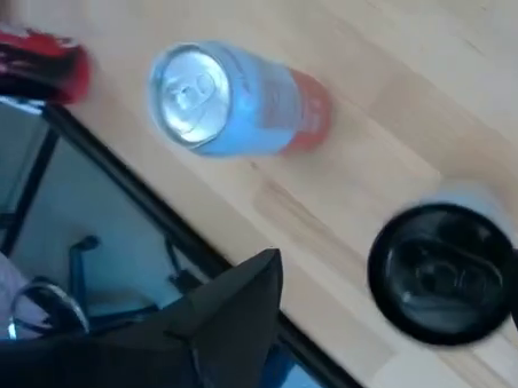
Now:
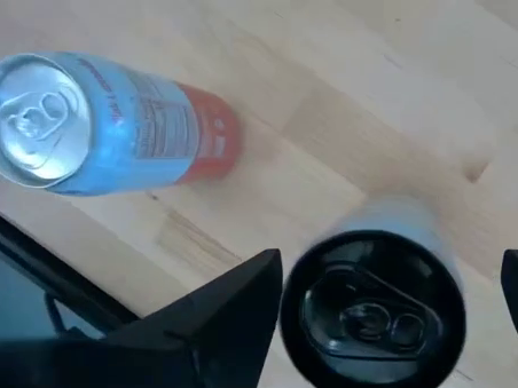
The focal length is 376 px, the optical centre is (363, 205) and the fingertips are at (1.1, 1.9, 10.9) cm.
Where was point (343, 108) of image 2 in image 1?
[425, 92]
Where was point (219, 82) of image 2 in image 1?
[313, 64]
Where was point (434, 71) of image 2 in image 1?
[516, 59]
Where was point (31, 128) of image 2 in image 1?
[186, 101]
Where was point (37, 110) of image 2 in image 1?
[192, 87]
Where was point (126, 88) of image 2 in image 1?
[255, 73]
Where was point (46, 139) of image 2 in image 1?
[195, 110]
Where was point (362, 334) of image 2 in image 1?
[435, 287]
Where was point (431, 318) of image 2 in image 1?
[494, 275]
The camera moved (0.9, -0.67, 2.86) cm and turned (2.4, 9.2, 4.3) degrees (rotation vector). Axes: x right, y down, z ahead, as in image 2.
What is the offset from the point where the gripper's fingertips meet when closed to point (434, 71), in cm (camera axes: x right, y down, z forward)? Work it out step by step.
Match in image 1: (516, 59)
Lens distortion: small
With the camera's turn undone = (516, 59) rotated by (-2.4, -9.2, -4.3) degrees = (438, 75)
Parallax in x = 438 - 434 = 4 px, too small to triangulate
Estimated depth ~ 24.5 cm
Right of the camera = (x - centre x) * depth / focal length = (434 - 363) * 24.5 / 376 = 4.6 cm
Down from the camera = (y - centre y) * depth / focal length = (71 - 205) * 24.5 / 376 = -8.7 cm
From the fingertips = (right, down, depth) - fingertips = (4.6, -8.7, 24.5) - (1.1, 1.9, 10.9) = (3.5, -10.6, 13.6) cm
If I closed now, would that point be between the fingertips? no
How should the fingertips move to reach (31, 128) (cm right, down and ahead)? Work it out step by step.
Match in image 1: (186, 101)
Lens distortion: small
With the camera's turn undone = (186, 101) rotated by (-2.4, -9.2, -4.3) degrees = (100, 126)
Parallax in x = 100 - 31 = 69 px
Pixels from centre = 100 - 363 = -263 px
Depth = (focal length * move right - pixels from centre * move ahead) / parallax = (376 * 0.9 - (-263) * 2.86) / 69 = (338.4 - (-752.18)) / 69 = 1090.58 / 69 = 15.8 cm
Right of the camera ~ -14.1 cm
Down from the camera ~ -3.3 cm
From the fingertips = (right, down, depth) - fingertips = (-14.1, -3.3, 15.8) - (1.1, 1.9, 10.9) = (-15.2, -5.2, 4.9) cm
If I closed now, would that point be between the fingertips? no
